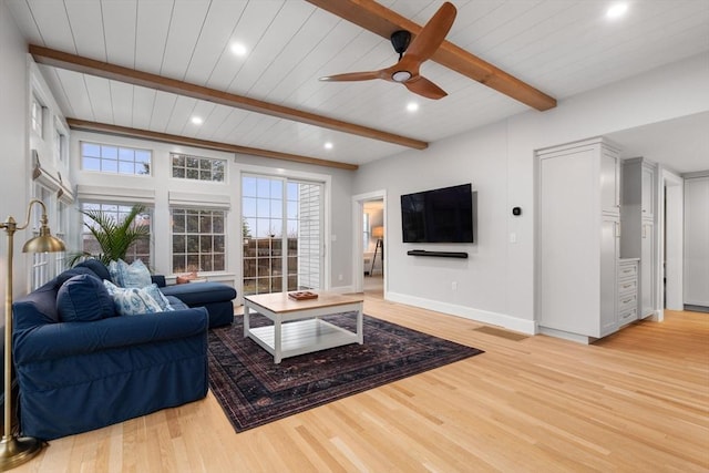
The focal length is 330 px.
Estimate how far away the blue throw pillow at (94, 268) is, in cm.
344.7
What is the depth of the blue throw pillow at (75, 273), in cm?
286.5
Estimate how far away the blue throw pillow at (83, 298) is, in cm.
204.3
